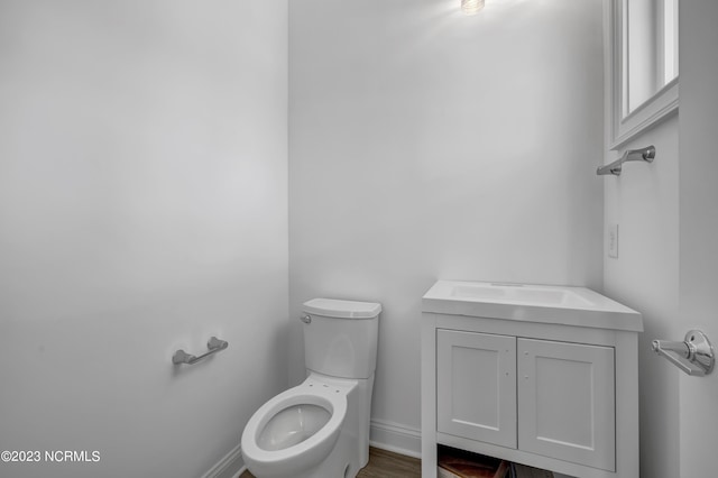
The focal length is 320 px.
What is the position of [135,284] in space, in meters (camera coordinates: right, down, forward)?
(-0.79, 0.16, 1.13)

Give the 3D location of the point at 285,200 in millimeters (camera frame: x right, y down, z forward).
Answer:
(-448, -236, 1960)

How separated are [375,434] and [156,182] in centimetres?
164

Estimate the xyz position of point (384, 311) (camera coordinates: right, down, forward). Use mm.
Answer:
(138, 394, 1751)

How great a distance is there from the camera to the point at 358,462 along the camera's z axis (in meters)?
1.57

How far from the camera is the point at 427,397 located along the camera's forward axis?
1.22 metres

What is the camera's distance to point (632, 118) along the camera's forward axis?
107 centimetres

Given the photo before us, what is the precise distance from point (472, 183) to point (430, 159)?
0.25 meters

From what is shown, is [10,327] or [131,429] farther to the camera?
[131,429]

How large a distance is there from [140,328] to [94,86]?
81 cm

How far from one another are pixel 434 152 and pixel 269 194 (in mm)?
937

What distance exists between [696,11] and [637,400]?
103cm

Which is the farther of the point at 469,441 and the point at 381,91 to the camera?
the point at 381,91

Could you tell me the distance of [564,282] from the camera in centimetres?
144

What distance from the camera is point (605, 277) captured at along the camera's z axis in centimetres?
137

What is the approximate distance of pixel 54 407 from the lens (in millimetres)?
921

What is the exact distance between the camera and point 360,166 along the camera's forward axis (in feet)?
5.92

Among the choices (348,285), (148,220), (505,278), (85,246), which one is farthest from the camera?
(348,285)

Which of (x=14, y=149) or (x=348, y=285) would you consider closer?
(x=14, y=149)

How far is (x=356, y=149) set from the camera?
1815 millimetres

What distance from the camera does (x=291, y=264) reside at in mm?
1984

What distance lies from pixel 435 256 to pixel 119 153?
138cm

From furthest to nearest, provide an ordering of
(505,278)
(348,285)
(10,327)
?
(348,285)
(505,278)
(10,327)
